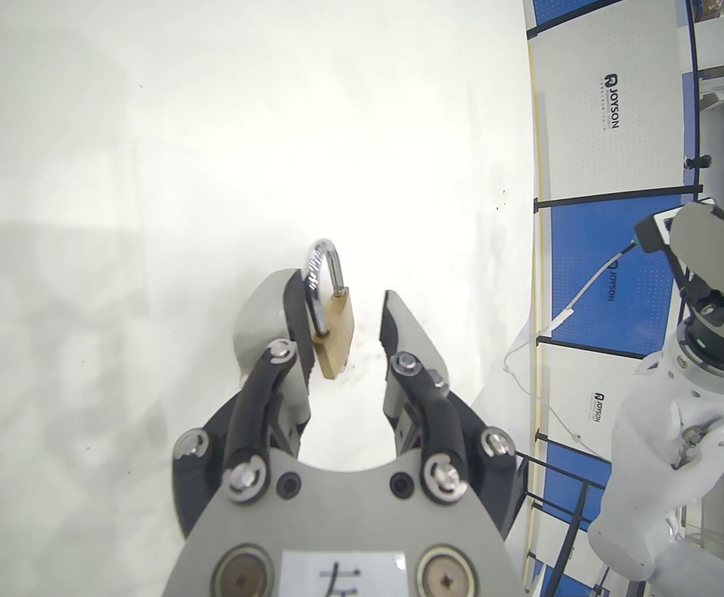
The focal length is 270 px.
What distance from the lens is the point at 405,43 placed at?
0.636ft

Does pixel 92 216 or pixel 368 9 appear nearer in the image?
pixel 92 216

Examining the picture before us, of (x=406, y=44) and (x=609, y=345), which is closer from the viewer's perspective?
(x=406, y=44)

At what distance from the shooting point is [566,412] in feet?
9.57

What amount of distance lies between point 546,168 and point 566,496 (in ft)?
12.77

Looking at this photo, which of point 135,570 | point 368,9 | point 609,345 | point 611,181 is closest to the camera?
point 135,570

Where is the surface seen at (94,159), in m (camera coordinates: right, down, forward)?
(-0.095, -0.051, 0.093)

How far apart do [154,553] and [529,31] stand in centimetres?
311.8

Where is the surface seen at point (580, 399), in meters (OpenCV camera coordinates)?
(2.408, 1.067, 2.737)

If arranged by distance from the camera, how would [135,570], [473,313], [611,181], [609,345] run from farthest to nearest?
1. [609,345]
2. [611,181]
3. [473,313]
4. [135,570]

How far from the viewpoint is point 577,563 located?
10.205 ft

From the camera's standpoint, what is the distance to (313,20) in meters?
0.14

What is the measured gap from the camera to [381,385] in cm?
22.6

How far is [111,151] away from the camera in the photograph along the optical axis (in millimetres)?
95

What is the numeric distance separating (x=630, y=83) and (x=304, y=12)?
108.97 inches

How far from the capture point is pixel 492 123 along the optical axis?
0.31 meters

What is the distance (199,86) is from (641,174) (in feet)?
9.52

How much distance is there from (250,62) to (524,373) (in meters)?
3.63

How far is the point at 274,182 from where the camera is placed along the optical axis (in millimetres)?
141

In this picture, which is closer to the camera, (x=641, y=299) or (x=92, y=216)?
(x=92, y=216)

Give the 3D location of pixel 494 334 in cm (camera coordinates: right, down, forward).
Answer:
(21.9, 5.5, 41.5)

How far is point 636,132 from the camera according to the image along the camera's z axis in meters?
1.73

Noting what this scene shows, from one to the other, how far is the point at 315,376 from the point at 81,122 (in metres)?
0.16
